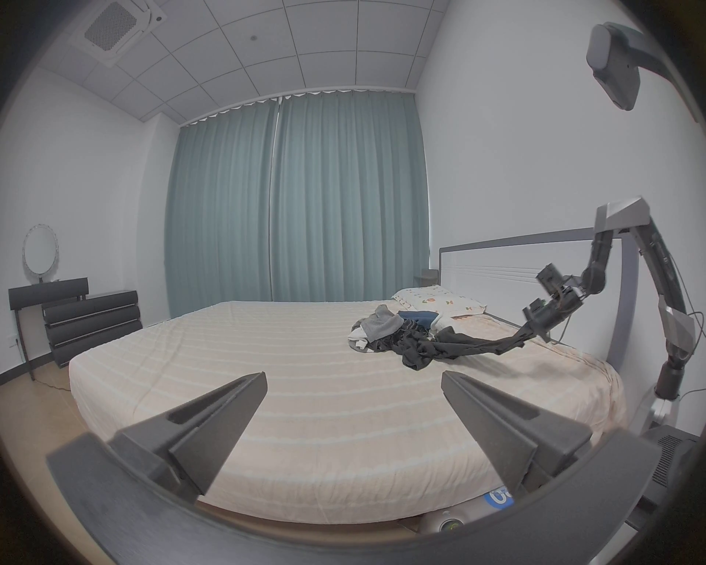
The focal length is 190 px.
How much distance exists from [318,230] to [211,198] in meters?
1.428

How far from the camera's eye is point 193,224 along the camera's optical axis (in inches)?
74.45

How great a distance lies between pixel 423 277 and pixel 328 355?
1.471m

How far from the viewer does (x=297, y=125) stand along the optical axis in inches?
70.34

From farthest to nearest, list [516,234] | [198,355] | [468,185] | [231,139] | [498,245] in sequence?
[231,139], [468,185], [498,245], [516,234], [198,355]

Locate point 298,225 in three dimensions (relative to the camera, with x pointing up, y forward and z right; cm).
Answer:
(59.4, 191.4, -56.8)

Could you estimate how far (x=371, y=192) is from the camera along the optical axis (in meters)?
1.888

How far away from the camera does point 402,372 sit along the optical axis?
54.2 cm

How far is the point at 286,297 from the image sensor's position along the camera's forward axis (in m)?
1.991

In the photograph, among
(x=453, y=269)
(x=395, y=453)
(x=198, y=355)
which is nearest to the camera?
(x=395, y=453)

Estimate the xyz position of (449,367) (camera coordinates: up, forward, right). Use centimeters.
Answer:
(-27.0, 53.5, 30.8)

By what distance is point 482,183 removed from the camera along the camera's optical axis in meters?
0.974

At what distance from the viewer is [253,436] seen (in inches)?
11.40

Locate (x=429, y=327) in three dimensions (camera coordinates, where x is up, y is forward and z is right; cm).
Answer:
(-19.7, 78.2, 33.5)

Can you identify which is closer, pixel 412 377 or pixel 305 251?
pixel 412 377

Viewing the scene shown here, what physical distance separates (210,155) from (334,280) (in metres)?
2.289

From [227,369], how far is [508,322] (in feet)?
4.077

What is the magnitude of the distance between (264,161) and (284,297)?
156.9 centimetres

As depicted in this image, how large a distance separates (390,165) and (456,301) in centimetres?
160.7

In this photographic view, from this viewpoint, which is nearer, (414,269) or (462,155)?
(462,155)

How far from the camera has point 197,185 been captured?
1.837m

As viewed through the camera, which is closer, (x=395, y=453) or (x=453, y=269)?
(x=395, y=453)

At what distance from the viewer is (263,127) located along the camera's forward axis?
1777 millimetres
